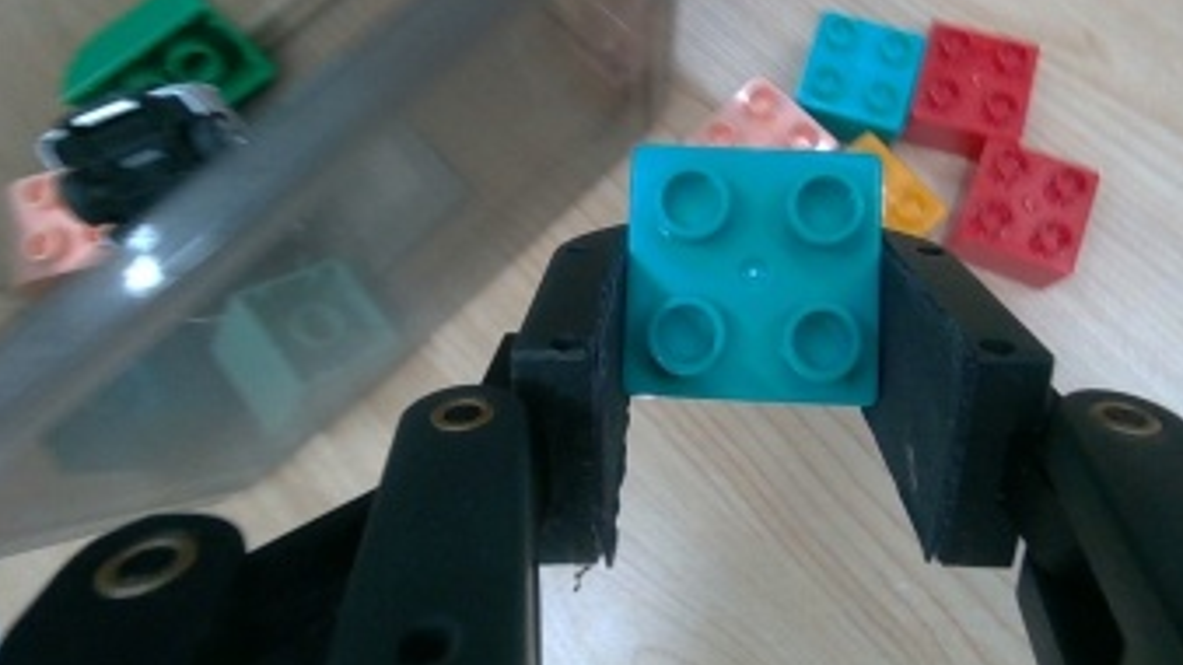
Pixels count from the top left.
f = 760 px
Let's figure out how wide the turquoise brick at (750,278) is.
1.3 in.

